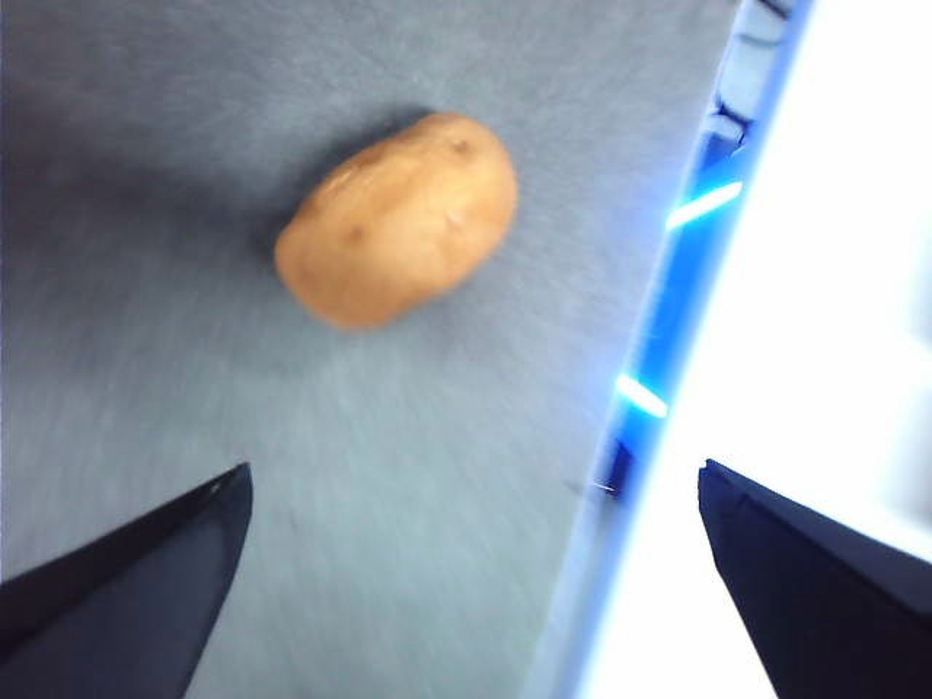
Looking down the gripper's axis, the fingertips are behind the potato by 4.5 inches.
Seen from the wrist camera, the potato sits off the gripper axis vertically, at 1.4 inches up.
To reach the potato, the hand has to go left.
